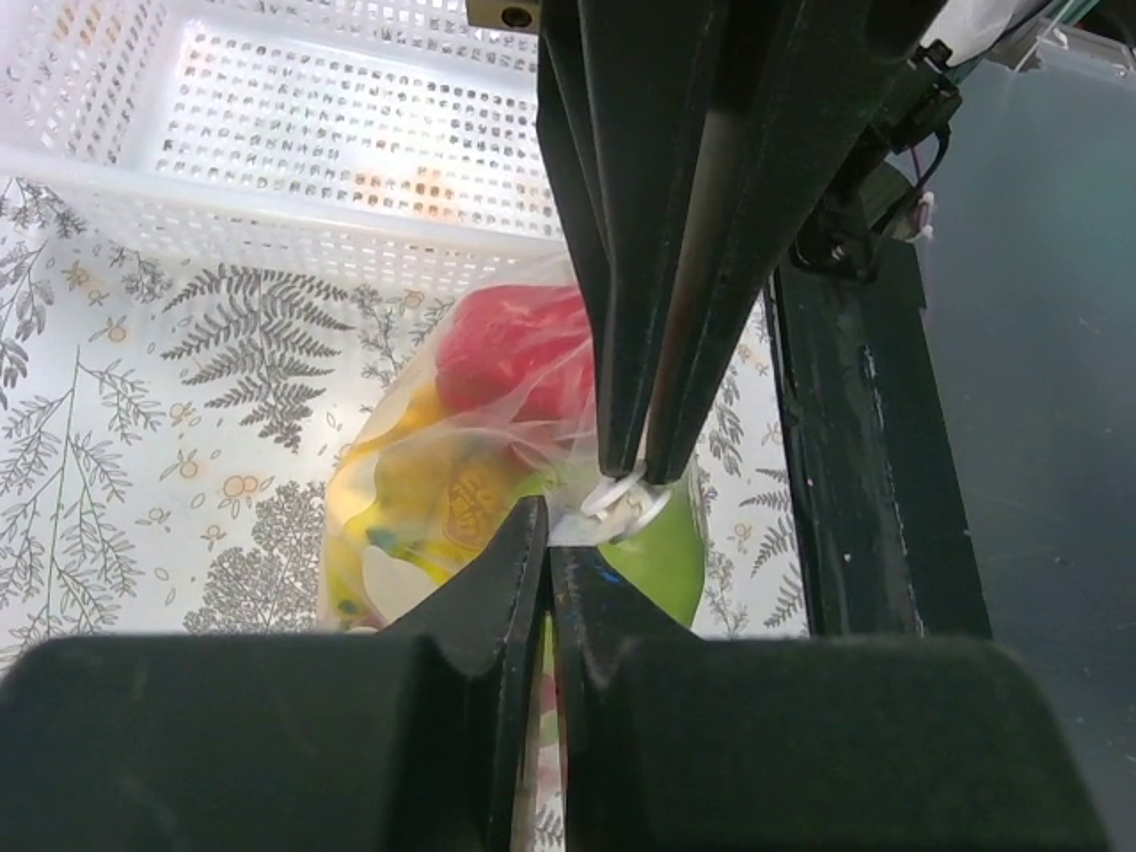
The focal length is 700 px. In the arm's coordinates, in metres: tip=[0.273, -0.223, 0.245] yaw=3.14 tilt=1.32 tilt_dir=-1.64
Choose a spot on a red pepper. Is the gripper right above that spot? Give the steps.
Red pepper: at (515, 354)
Where the gripper would land: (440, 654)
Gap right in the picture ≈ 0.005 m
Gap up in the picture ≈ 0.086 m
Picture right, in the arm's axes = (cos(yaw), sin(yaw)) = (cos(3.14), sin(3.14)) = (-1.000, 0.002)
Picture up, in the arm's axes = (-sin(yaw), cos(yaw)) = (-0.002, -1.000)
Move = gap right * picture right + gap up * picture up = 0.005 * (-1.000, 0.002) + 0.086 * (-0.002, -1.000) = (-0.005, -0.086) m
Goal = tip + move = (0.273, -0.223) + (-0.005, -0.086) = (0.268, -0.309) m
Length of the move = sqrt((-0.005)^2 + (-0.086)^2) = 0.086 m
Lined up (within 0.02 m)? 0.086 >= 0.02, so no
